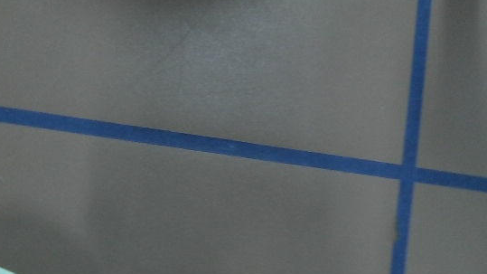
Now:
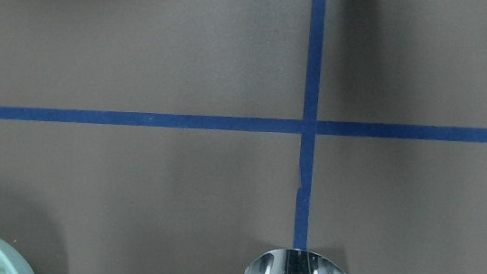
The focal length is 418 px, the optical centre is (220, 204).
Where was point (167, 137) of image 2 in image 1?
[249, 170]
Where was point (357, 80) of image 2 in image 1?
[458, 128]
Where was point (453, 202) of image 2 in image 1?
out of view
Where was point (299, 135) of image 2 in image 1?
[397, 181]
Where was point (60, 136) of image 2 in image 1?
[113, 156]
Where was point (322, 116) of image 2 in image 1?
[422, 162]
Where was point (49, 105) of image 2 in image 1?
[102, 117]
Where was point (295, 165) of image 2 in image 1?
[392, 215]
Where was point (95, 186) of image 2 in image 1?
[155, 222]
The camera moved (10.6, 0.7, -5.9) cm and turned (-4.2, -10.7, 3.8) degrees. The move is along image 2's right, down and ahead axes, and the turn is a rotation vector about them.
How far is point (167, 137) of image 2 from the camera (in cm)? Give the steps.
In image 1: (249, 170)
Lens distortion: small
With the camera's turn undone = (249, 170) rotated by (4.2, 10.7, -3.8) degrees = (327, 133)
Disparity in x = 327 - 167 = 160 px
Pixels from centre = 327 - 220 = 107 px
Depth = (focal length * move right - pixels from centre * move ahead) / disparity = (418 * 10.6 - 107 * (-5.9)) / 160 = (4430.8 - (-631.3)) / 160 = 5062.1 / 160 = 31.6 cm
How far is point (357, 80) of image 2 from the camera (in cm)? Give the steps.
In image 1: (458, 128)
Lens distortion: small
With the camera's turn undone = (458, 128) rotated by (4.2, 10.7, -3.8) degrees = (573, 62)
Disparity in x = 573 - 357 = 216 px
Pixels from centre = 573 - 220 = 353 px
Depth = (focal length * move right - pixels from centre * move ahead) / disparity = (418 * 10.6 - 353 * (-5.9)) / 216 = (4430.8 - (-2082.7)) / 216 = 6513.5 / 216 = 30.2 cm
